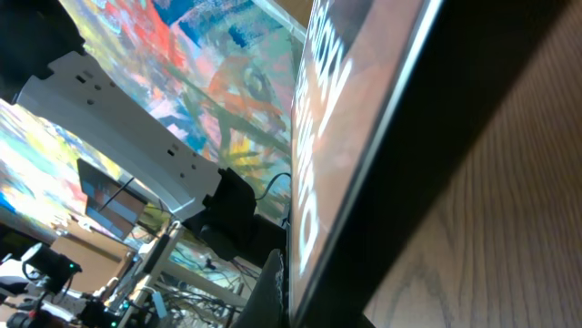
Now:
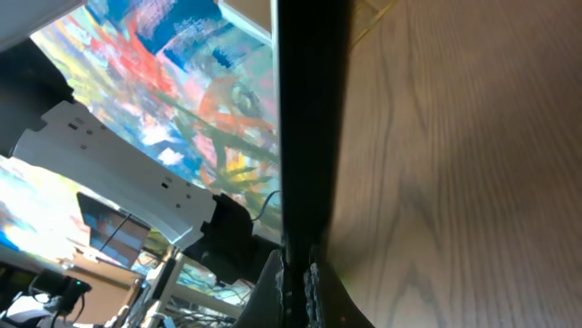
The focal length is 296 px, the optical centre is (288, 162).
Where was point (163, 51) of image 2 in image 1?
[178, 23]
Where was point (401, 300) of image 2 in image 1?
[405, 291]
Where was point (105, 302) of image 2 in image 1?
[96, 272]
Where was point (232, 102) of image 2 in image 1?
[243, 83]
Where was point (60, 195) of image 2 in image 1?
[60, 160]
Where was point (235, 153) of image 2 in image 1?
[240, 136]
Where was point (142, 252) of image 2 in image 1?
[136, 226]
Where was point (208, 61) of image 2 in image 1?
[223, 38]
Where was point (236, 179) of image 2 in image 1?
[238, 163]
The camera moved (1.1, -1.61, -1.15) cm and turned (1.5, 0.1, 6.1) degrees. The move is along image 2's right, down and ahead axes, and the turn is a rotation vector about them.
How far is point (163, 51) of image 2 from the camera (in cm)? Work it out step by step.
Same point in image 1: (178, 23)
Lens distortion: small
Without the rotation = (178, 23) rotated by (-1.5, -0.1, -6.1) degrees = (165, 45)
Parallax in y = 45 - 51 = -6 px, too small to triangulate
Depth by eye: about 89.7 cm
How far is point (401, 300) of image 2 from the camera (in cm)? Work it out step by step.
Same point in image 1: (405, 291)
Lens distortion: small
Without the rotation = (405, 291) rotated by (-1.5, -0.1, -6.1) degrees = (419, 287)
Parallax in x = 419 - 401 = 18 px
Pixels from centre = 419 - 288 = 131 px
Depth = (focal length * move right - pixels from centre * move ahead) / parallax = (296 * 1.1 - 131 * (-1.15)) / 18 = (325.6 - (-150.65)) / 18 = 476.25 / 18 = 26.5 cm
